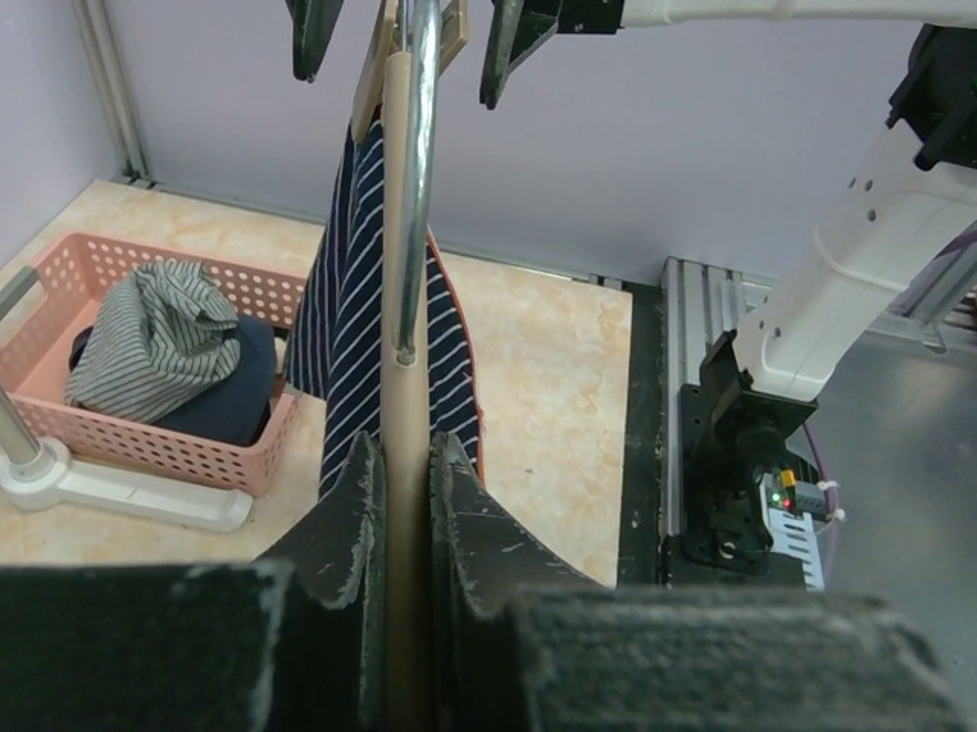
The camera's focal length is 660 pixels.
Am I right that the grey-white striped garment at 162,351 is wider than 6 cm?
Yep.
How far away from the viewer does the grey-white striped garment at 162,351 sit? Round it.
Around 53 cm.
